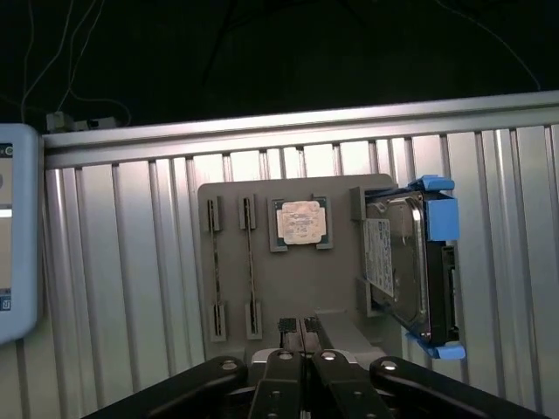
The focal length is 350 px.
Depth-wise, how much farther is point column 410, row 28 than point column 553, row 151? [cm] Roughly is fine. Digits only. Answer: 85
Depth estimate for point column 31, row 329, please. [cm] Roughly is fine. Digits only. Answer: 33
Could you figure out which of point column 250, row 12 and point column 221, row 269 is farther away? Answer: point column 250, row 12
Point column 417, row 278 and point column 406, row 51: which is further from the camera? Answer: point column 406, row 51
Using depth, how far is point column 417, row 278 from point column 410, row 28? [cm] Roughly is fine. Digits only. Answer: 129
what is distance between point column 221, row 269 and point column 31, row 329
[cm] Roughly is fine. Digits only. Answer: 19
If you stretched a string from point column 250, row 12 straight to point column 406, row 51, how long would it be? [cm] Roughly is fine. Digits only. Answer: 58
